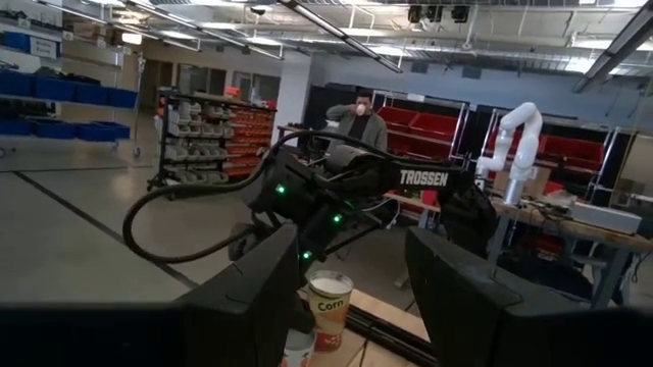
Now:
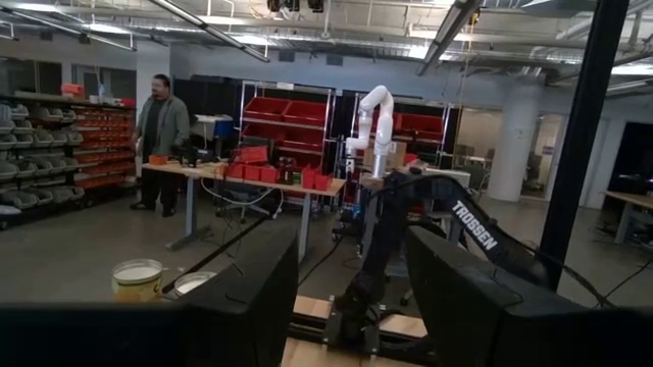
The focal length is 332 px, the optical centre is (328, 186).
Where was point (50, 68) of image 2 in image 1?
[217, 74]
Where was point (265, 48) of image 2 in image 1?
[399, 59]
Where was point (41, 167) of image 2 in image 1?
[202, 154]
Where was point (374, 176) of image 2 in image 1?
[506, 203]
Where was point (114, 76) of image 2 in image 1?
[263, 82]
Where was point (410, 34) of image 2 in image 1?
[572, 44]
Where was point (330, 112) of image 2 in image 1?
[460, 127]
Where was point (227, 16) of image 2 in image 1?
[366, 28]
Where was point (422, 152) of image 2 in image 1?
[570, 182]
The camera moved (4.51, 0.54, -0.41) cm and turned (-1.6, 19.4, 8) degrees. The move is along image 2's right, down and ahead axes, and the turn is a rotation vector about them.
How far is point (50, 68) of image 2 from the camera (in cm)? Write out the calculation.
Match in image 1: (217, 74)
Lens distortion: small
Without the rotation = (217, 74) rotated by (1.6, -19.4, -8) degrees = (47, 68)
Shift in x = 47 − 50 = -3 px, too small to triangulate
Depth by eye ≈ 498.4 cm
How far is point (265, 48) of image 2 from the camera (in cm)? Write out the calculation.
Match in image 1: (399, 59)
Lens distortion: small
Without the rotation = (399, 59) rotated by (1.6, -19.4, -8) degrees = (267, 48)
Shift in x = 267 − 265 = 2 px, too small to triangulate
Depth by eye ≈ 528.4 cm
